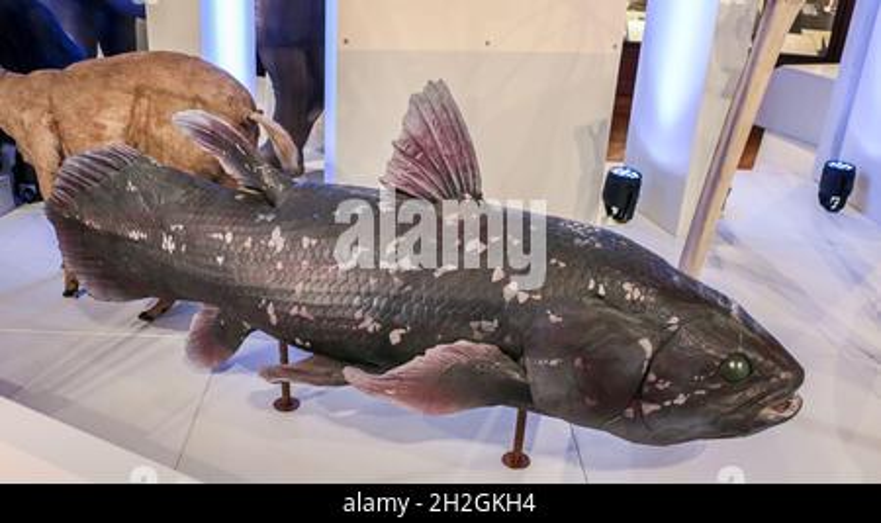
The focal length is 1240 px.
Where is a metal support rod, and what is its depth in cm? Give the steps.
Pixel: (286, 390)
Opposite edges: (282, 341), (286, 410)
Apparent size = √((286 - 282)² + (410 - 341)²) = 69 px
Physical size ≈ 15.1 cm
Depth = focal length × physical size / apparent size = 1240 × 15.1 / 69 = 271.4 cm
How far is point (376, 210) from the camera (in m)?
2.243
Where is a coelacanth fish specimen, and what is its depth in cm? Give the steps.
Pixel: (423, 318)
Opposite edges: (53, 194), (793, 388)
Apparent size = √((793 - 53)² + (388 - 194)²) = 765 px
Physical size ≈ 134.6 cm
Depth = focal length × physical size / apparent size = 1240 × 134.6 / 765 = 218.2 cm
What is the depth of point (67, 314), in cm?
308.7
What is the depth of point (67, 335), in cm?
297.5
